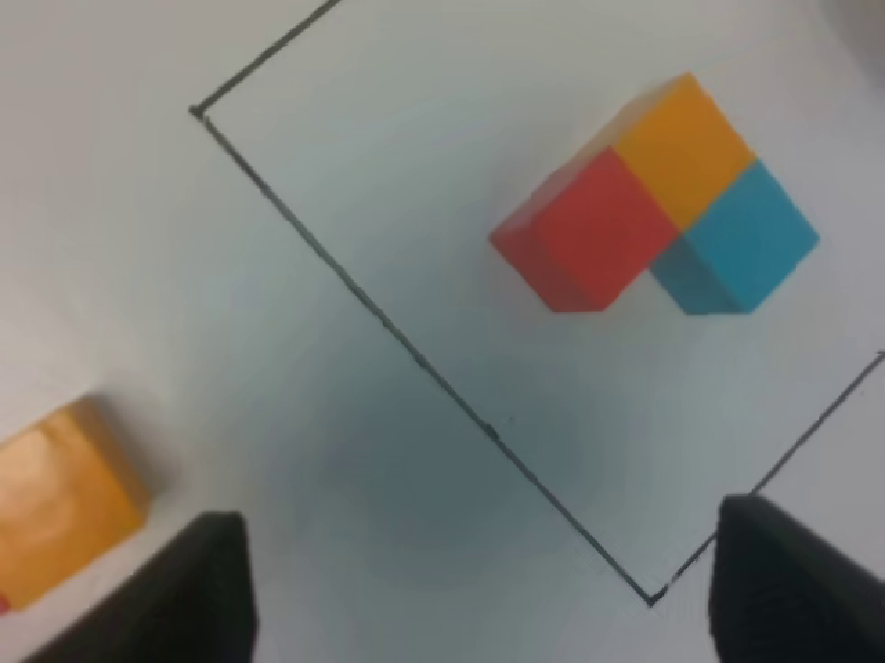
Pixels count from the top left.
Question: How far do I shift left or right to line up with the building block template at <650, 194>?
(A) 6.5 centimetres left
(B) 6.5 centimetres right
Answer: B

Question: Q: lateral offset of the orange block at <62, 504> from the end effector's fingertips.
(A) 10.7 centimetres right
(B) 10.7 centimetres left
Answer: B

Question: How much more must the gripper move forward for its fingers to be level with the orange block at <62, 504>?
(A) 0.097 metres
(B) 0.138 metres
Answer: A

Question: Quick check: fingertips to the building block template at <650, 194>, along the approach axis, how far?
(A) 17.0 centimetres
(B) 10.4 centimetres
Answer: A

